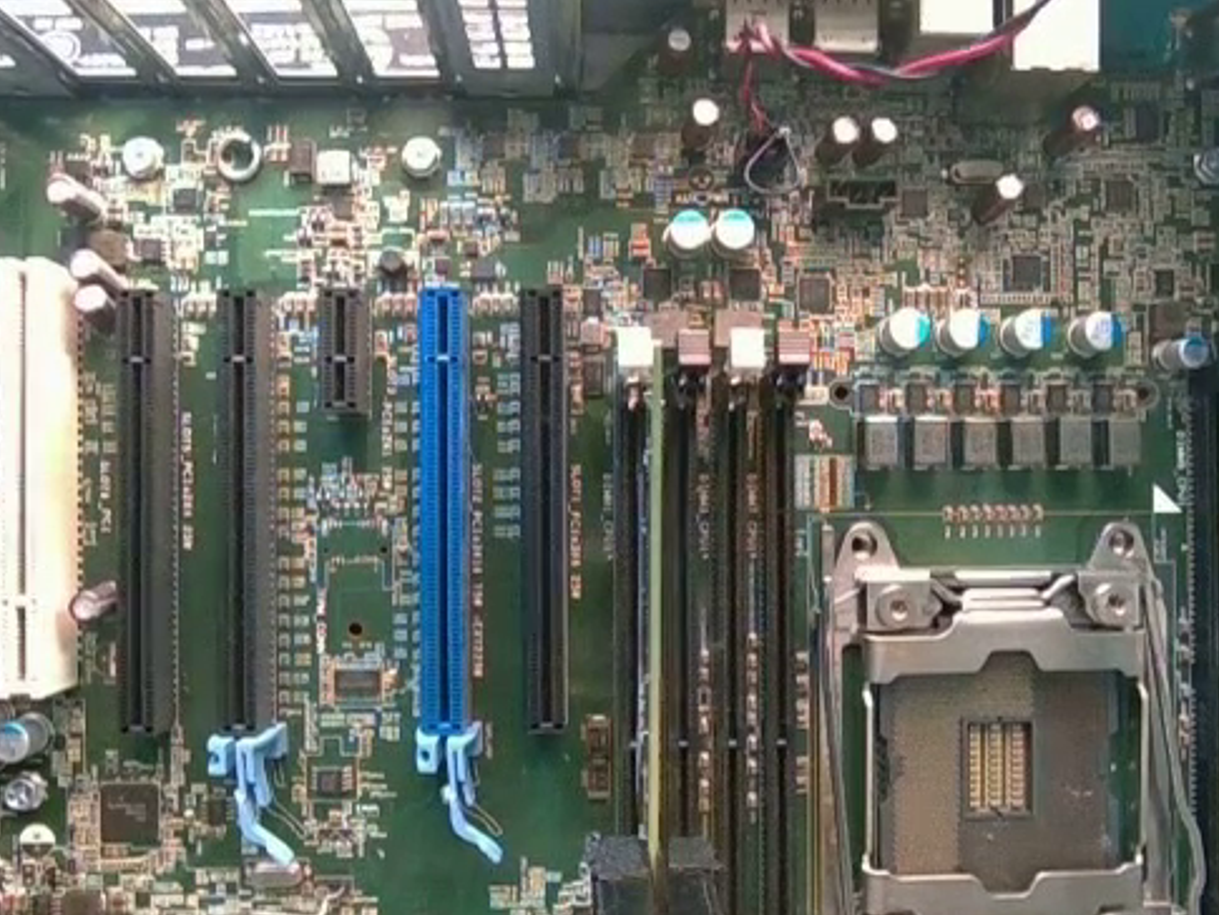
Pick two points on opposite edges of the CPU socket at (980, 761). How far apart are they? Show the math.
Real span ≈ 7.3 cm
Opposite edges: (837, 764), (1179, 758)
Span in pixels = √((1179 - 837)² + (764 - 758)²) = 342 px
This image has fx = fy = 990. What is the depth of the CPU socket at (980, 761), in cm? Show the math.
Depth = focal length · real span / span in pixels = 990 · 7.3 / 342 = 21.1 cm
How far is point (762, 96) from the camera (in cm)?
21.2
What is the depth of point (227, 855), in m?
0.21
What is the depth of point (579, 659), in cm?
21.1
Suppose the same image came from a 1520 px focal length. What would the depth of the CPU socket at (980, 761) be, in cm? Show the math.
Depth = focal length · real span / span in pixels = 1520 · 7.3 / 342 = 32.4 cm
